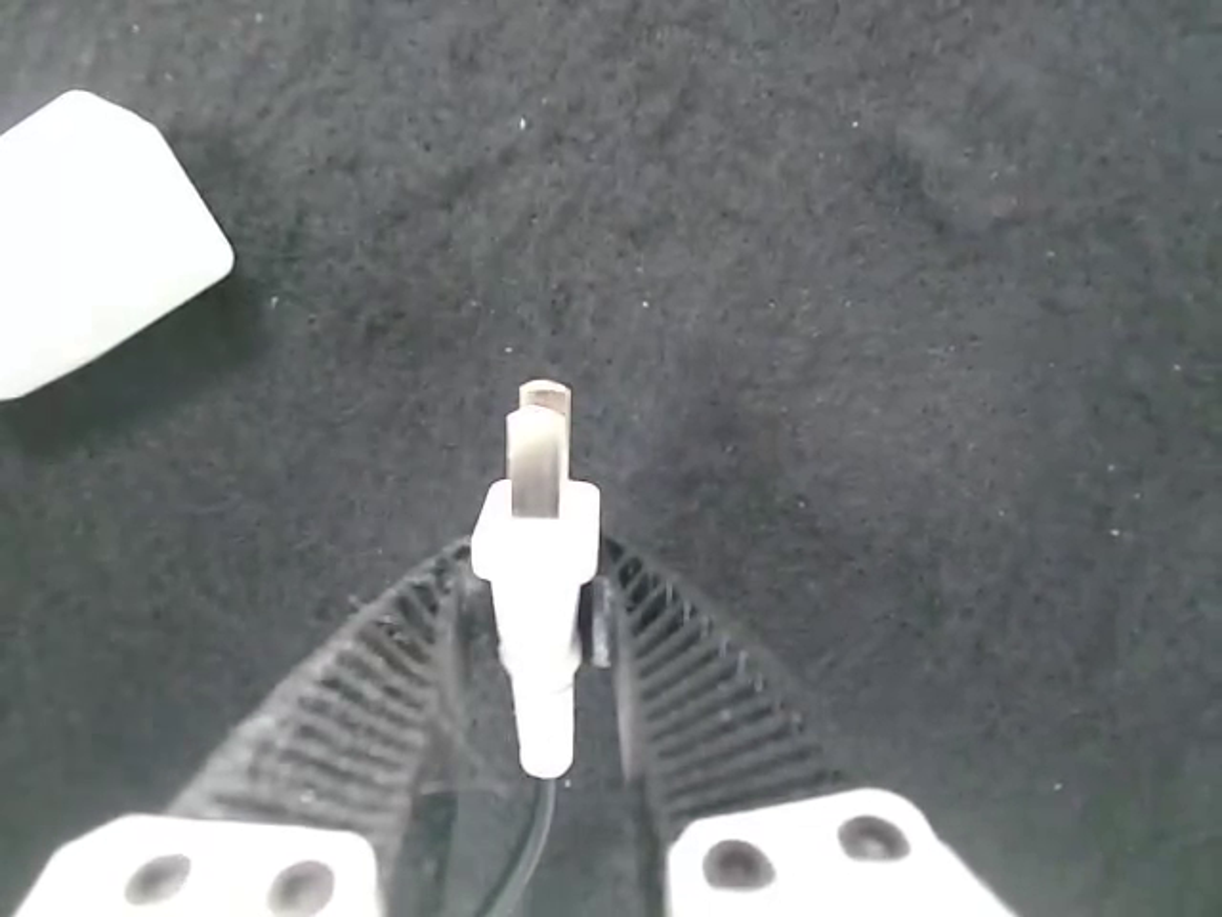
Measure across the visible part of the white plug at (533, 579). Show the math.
True span ≈ 1.4 cm
Opposite edges: (487, 579), (590, 579)
Apparent span = 590 - 487 = 103 px
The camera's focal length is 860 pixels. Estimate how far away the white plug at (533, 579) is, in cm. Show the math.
Depth = focal length × true span / apparent span = 860 × 1.4 / 103 = 11.7 cm
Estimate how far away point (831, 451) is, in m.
0.156
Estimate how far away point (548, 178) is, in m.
0.154
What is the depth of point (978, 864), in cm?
15.9
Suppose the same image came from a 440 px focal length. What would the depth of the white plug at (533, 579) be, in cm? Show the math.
Depth = focal length × true span / apparent span = 440 × 1.4 / 103 = 6.0 cm
